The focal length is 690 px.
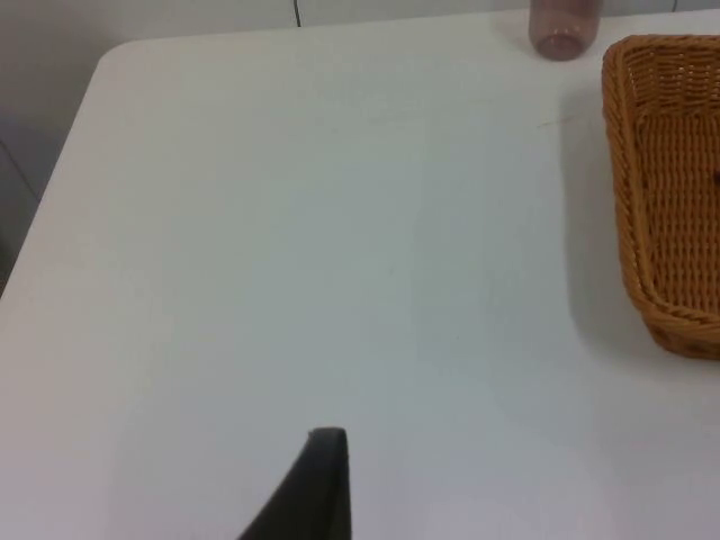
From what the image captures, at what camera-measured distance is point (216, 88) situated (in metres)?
0.70

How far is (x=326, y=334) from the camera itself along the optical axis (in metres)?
0.49

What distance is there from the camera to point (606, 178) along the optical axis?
57.0 centimetres

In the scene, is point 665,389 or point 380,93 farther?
point 380,93

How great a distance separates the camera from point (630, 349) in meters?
0.46

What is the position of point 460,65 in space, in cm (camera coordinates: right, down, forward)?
(9.6, -21.6, 69.1)

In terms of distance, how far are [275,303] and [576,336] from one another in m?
0.21

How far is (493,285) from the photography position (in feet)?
1.66

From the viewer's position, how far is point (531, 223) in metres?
0.54

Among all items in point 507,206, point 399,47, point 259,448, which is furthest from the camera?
point 399,47

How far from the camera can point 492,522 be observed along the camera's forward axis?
0.39 metres

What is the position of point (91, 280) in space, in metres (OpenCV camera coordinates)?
(-0.211, -0.001, 0.538)

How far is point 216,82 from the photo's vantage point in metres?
0.70

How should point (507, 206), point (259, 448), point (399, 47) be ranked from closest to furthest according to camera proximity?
point (259, 448)
point (507, 206)
point (399, 47)

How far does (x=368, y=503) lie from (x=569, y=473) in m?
0.12

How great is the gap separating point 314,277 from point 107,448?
0.606 ft

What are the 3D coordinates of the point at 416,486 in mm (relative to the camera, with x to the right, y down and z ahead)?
(31, 121, 410)

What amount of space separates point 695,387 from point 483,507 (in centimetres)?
16.0

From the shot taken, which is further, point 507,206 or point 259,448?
point 507,206

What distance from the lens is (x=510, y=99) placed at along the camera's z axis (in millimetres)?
649

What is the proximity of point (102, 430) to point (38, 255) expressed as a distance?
0.606ft

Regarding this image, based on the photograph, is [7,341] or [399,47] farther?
[399,47]

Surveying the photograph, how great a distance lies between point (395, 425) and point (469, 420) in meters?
0.05
